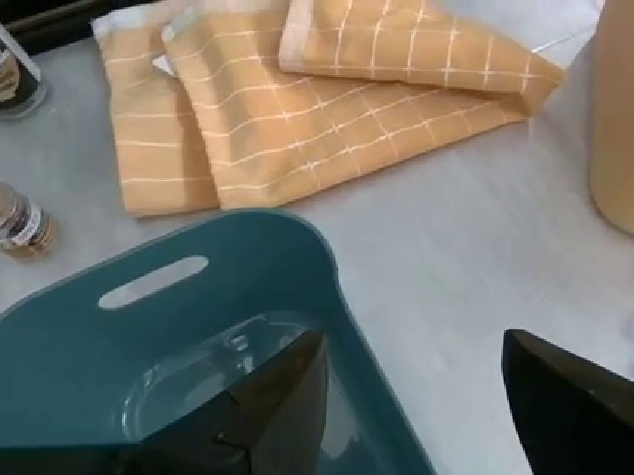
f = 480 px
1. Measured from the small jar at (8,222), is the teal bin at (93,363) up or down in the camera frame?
down
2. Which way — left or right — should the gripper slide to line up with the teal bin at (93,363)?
left
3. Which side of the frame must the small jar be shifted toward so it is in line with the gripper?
right
